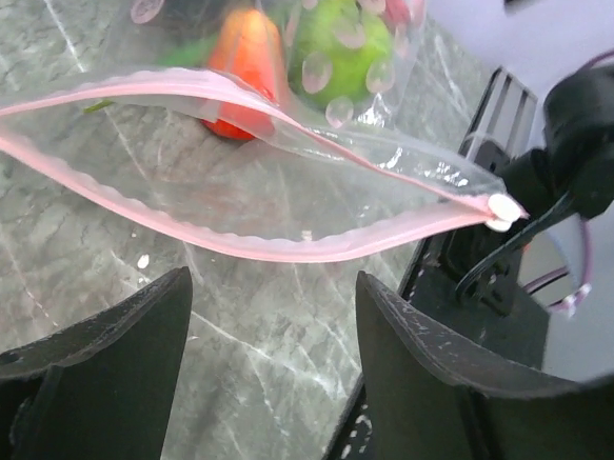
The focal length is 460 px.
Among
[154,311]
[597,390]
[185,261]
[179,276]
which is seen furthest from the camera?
[185,261]

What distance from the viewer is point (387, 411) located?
3.85 inches

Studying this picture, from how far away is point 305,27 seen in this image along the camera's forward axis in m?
0.29

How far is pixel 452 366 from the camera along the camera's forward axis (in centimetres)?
7.5

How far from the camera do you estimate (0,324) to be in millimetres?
185

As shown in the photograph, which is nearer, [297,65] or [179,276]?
[179,276]

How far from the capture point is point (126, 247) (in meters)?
0.23

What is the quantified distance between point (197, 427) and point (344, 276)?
131 mm

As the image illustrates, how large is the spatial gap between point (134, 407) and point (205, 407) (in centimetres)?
12.6

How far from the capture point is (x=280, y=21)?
259mm

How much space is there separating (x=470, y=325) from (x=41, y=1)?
35.7 cm

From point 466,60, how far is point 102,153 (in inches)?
18.69

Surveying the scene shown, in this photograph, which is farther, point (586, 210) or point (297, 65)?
point (586, 210)

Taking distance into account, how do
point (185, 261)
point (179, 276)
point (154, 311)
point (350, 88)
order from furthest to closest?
point (350, 88)
point (185, 261)
point (179, 276)
point (154, 311)

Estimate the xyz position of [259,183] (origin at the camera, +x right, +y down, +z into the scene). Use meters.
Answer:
(-0.031, -0.030, 0.296)

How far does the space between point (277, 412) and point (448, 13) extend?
1.815 feet

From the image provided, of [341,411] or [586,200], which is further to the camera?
[586,200]

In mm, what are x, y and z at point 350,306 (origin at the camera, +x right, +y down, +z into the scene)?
(27, 48, 286)

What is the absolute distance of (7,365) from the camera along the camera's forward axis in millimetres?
69

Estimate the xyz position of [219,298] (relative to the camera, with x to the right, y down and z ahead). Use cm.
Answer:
(-4.7, 3.7, 24.3)

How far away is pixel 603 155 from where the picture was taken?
292 mm

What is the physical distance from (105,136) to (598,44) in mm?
577

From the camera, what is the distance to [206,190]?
0.27 metres
